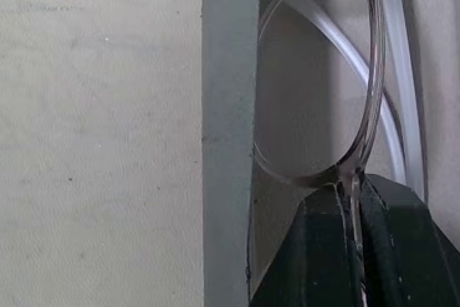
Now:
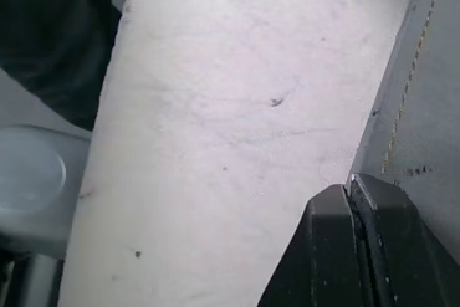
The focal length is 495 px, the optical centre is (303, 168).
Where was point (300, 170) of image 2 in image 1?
[44, 49]
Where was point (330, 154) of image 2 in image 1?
[77, 34]
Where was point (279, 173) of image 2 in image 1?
[23, 49]
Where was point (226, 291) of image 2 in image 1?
out of view
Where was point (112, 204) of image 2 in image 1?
out of view
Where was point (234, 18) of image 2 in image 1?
out of view
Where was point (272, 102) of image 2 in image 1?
out of view
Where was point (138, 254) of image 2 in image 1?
out of view
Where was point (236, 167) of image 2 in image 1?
out of view
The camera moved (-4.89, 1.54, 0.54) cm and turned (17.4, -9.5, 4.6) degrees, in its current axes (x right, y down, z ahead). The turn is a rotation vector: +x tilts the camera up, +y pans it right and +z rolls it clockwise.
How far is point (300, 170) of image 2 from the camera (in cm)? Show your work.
In image 1: (44, 49)
Lens distortion: small
With the camera's turn undone = (44, 49) rotated by (-17.4, 9.5, -4.6) degrees = (143, 221)
Parallax in x = 143 - 300 = -157 px
Pixels from centre = 143 - 303 = -160 px
Depth = (focal length × move right - pixels from centre × move ahead) / parallax = (495 × (-4.89) - (-160) × 0.54) / (-157) = (-2420.55 - (-86.4)) / (-157) = -2334.15 / (-157) = 14.9 cm
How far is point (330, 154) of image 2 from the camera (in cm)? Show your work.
In image 1: (77, 34)
Lens distortion: small
With the camera's turn undone = (77, 34) rotated by (-17.4, 9.5, -4.6) degrees = (172, 205)
Parallax in x = 172 - 330 = -158 px
Pixels from centre = 172 - 303 = -131 px
Depth = (focal length × move right - pixels from centre × move ahead) / parallax = (495 × (-4.89) - (-131) × 0.54) / (-158) = (-2420.55 - (-70.74)) / (-158) = -2349.81 / (-158) = 14.9 cm
